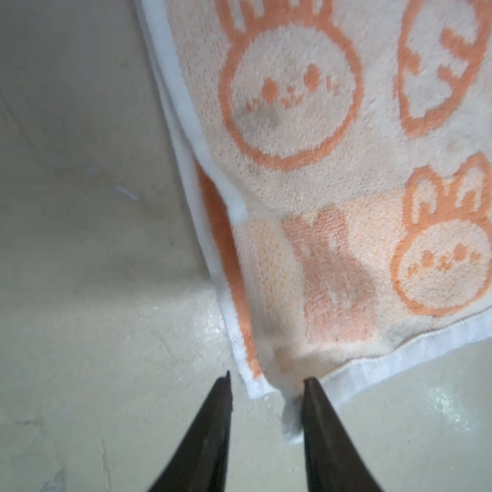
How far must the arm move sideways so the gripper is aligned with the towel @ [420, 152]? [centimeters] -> right: 6.2 centimeters
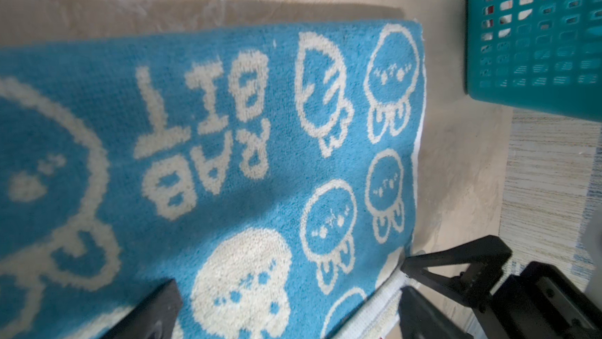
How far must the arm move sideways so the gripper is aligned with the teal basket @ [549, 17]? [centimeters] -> right: 21.2 centimeters
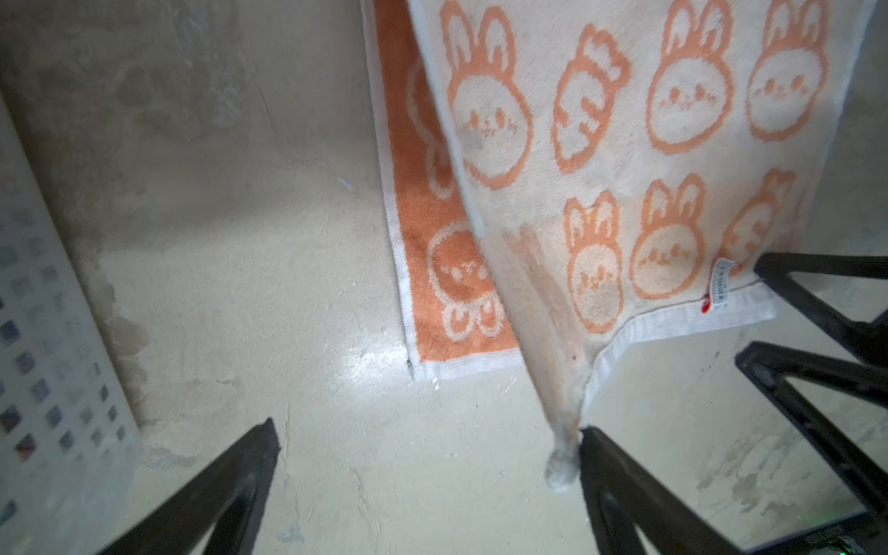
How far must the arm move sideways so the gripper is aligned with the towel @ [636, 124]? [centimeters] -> right: 11.0 centimeters
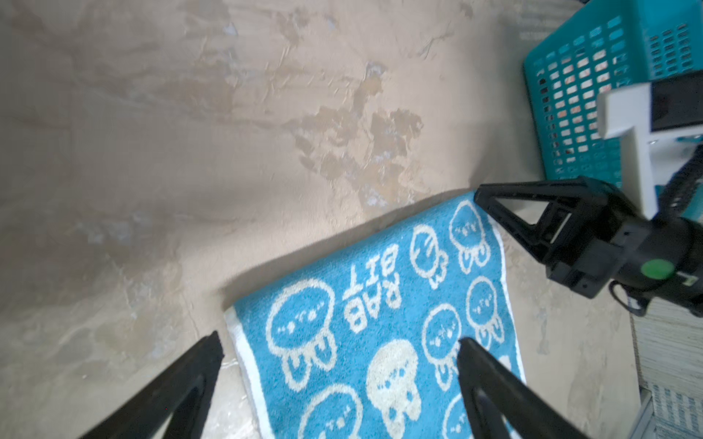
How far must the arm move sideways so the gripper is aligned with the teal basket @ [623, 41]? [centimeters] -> right: 26.9 centimeters
